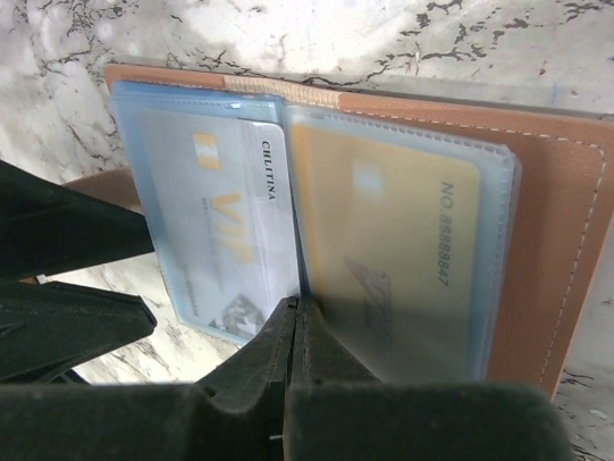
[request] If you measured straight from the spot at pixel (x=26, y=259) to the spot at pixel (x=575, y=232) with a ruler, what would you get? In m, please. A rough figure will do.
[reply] 0.18 metres
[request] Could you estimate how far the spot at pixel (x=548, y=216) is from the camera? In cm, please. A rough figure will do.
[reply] 9 centimetres
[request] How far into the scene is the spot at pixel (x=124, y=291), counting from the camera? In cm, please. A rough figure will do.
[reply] 25 centimetres
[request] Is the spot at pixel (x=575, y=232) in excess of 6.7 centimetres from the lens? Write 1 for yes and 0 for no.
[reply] 1
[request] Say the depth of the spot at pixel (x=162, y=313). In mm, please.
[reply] 232 millimetres
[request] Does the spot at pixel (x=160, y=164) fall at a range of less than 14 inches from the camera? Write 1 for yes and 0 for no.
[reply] 1
